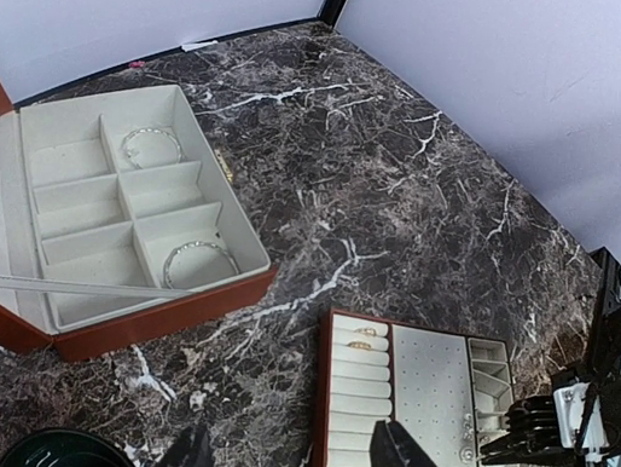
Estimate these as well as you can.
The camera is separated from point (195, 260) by 13.9 in.
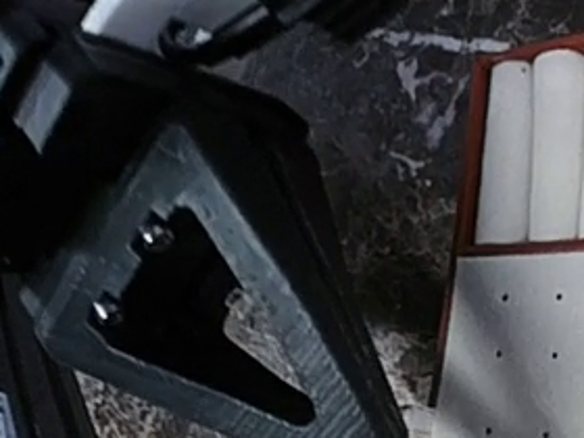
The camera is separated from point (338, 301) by 5.5 in.
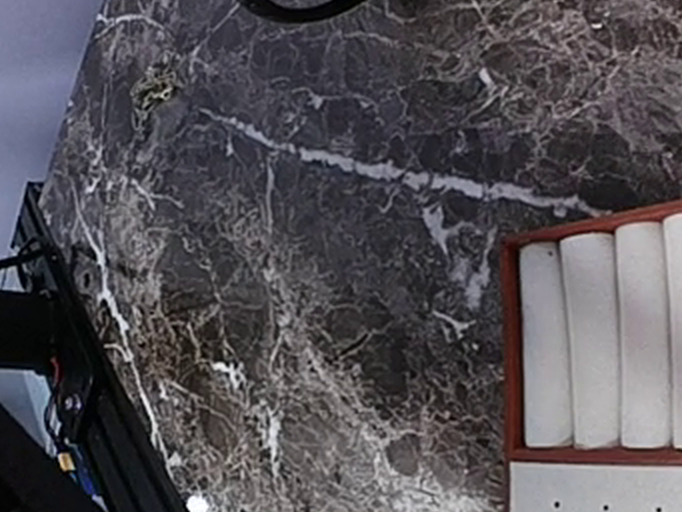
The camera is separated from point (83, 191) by 20.6 in.
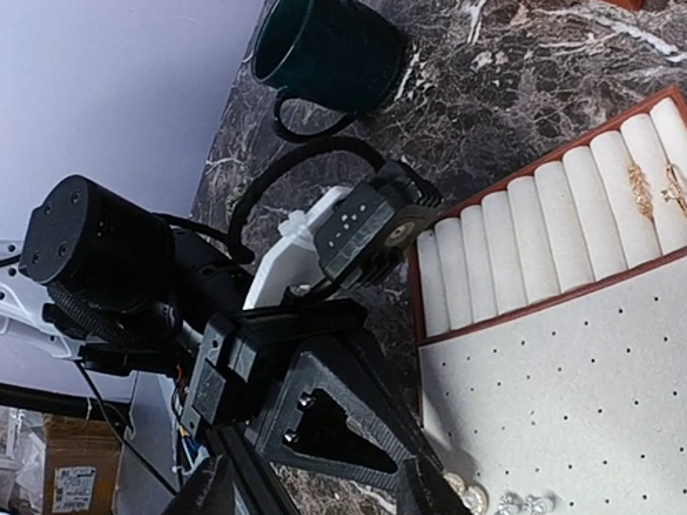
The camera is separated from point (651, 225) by 5.8 in.
